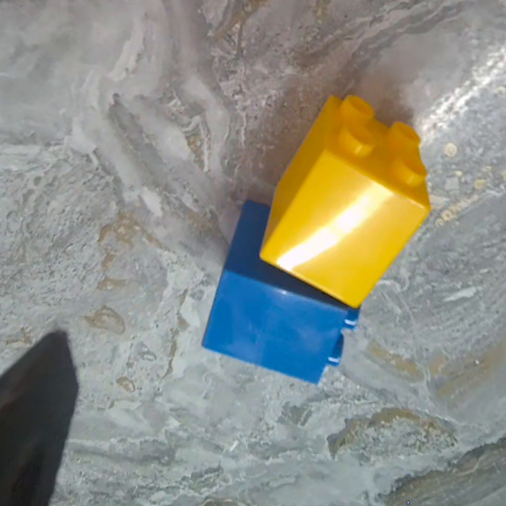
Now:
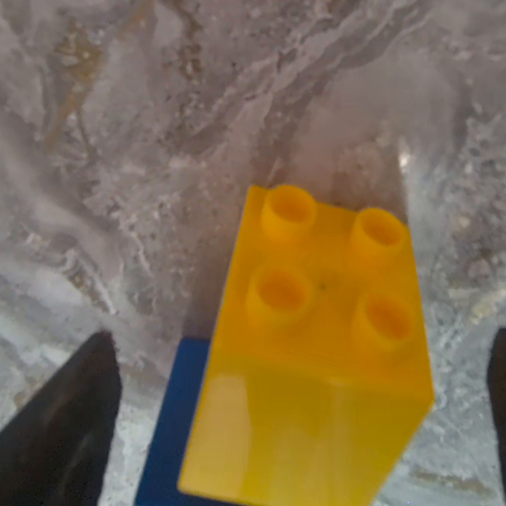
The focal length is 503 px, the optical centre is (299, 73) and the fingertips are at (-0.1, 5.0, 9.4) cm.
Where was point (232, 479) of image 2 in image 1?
[297, 252]
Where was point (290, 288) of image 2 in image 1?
[363, 138]
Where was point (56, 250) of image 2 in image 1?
[186, 115]
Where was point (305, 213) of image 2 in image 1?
[367, 112]
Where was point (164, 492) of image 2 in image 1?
[245, 261]
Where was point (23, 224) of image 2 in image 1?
[173, 91]
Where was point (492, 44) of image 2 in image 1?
[490, 39]
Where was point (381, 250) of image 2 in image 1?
[408, 141]
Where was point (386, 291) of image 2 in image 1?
[412, 157]
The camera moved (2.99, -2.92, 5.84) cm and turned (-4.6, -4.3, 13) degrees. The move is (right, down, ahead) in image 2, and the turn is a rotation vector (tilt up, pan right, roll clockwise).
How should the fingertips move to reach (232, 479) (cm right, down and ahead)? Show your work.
Same point in image 1: (297, 252)
Lens distortion: small
With the camera's turn undone = (297, 252) rotated by (4.6, 4.3, -13) degrees = (369, 201)
Shift in y = 201 − 479 = -278 px
Pixels from centre = 201 − 73 = 128 px
Depth = (focal length × move down − pixels from centre × move ahead) ÷ shift = (503 × (-2.92) − 128 × 5.84) ÷ (-278) = (-1468.76 − 747.52) ÷ (-278) = -2216.28 ÷ (-278) = 8.0 cm
Right of the camera ≈ -1.1 cm
Down from the camera ≈ 6.1 cm
From the fingertips = (right, down, depth) − fingertips = (-1.1, 6.1, 8.0) − (-0.1, 5.0, 9.4) = (-1.0, 1.1, -1.4) cm
If I closed now, would that point be between the fingertips? yes
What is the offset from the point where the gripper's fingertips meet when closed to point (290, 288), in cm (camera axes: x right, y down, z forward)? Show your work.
Same point in image 1: (363, 138)
Lens distortion: small
With the camera's turn undone = (363, 138) rotated by (4.6, 4.3, -13) degrees = (410, 78)
Shift in y = 78 − 288 = -210 px
Pixels from centre = 78 − 73 = 5 px
Depth = (focal length × move down − pixels from centre × move ahead) ÷ shift = (503 × (-2.92) − 5 × 5.84) ÷ (-210) = (-1468.76 − 29.2) ÷ (-210) = -1497.96 ÷ (-210) = 7.1 cm
Right of the camera ≈ -0.1 cm
Down from the camera ≈ 2.9 cm
From the fingertips = (right, down, depth) − fingertips = (-0.1, 2.9, 7.1) − (-0.1, 5.0, 9.4) = (0.0, -2.1, -2.3) cm
If I closed now, would that point be between the fingertips? no
